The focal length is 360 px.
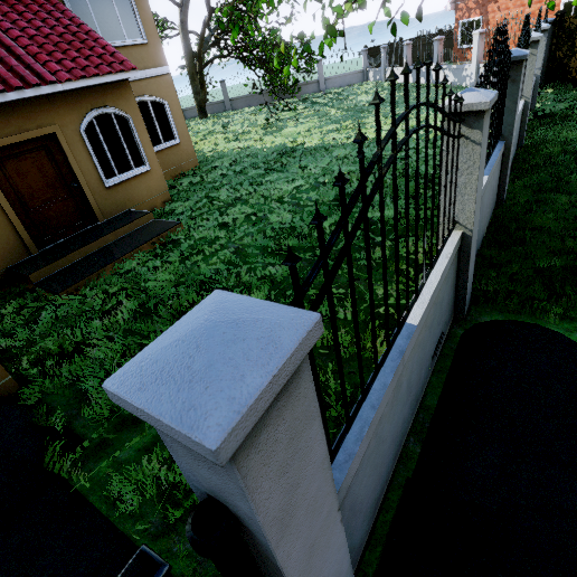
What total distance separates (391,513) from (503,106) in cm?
640

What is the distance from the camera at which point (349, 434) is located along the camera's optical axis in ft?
7.15

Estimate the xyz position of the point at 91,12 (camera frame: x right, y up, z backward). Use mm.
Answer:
(-5383, 7527, -9583)

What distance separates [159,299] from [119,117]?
5670mm

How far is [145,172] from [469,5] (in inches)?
849

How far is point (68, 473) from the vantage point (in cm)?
352

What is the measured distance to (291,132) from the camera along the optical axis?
1620 centimetres

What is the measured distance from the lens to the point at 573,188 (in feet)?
22.5

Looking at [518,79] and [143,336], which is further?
[518,79]

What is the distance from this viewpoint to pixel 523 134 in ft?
30.0

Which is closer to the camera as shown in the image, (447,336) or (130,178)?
(447,336)

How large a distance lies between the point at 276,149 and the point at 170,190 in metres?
4.58

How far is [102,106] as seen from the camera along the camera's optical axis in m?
8.27

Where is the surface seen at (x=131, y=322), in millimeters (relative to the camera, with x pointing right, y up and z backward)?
(-2427, -523, -5538)

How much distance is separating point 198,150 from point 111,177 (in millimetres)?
8550

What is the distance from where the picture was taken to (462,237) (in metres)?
4.01

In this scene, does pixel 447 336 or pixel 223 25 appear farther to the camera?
pixel 223 25

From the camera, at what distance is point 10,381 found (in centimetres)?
428

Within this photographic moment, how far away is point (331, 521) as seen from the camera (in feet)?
5.21

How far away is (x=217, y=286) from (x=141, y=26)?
387 inches

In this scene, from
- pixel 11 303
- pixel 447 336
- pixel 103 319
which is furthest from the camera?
pixel 11 303

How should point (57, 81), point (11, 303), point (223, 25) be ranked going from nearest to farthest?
1. point (223, 25)
2. point (11, 303)
3. point (57, 81)

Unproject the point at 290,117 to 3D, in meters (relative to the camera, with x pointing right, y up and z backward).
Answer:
(0.10, 9.31, -19.31)
